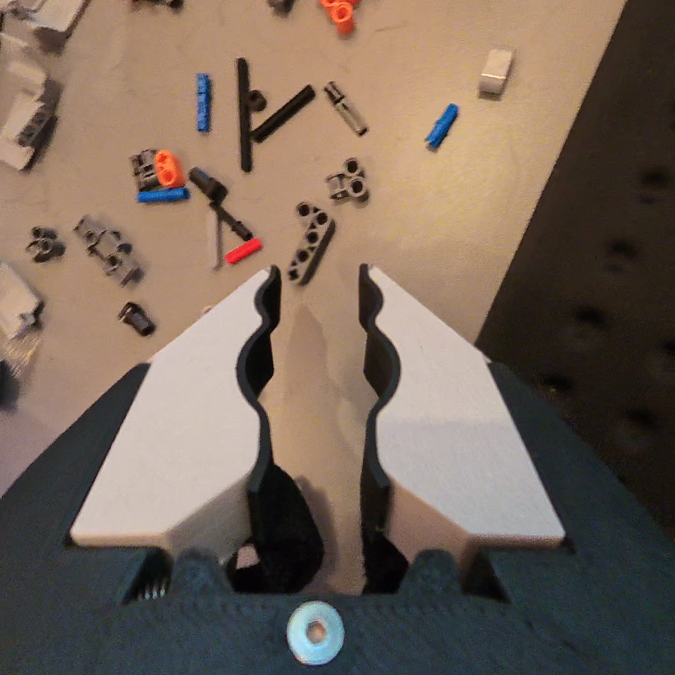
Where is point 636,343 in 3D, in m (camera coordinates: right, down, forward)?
(0.087, 0.001, 0.136)

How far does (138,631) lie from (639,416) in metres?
0.140

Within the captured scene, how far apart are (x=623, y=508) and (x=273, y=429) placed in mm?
136

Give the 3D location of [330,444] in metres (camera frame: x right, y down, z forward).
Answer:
(-0.004, 0.042, 0.180)

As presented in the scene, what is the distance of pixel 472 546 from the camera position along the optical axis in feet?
0.211

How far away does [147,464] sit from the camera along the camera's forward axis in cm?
7.2

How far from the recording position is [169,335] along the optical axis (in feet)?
0.645

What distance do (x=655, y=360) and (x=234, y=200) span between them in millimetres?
159

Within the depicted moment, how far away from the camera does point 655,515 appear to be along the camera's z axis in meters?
0.136

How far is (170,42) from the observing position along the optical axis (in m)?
0.193

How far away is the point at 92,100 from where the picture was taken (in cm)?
20.3

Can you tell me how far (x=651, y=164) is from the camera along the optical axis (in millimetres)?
134

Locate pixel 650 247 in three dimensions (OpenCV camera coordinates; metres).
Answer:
(0.090, -0.027, 0.135)

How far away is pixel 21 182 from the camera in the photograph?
21.4 cm

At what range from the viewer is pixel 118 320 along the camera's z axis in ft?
0.663
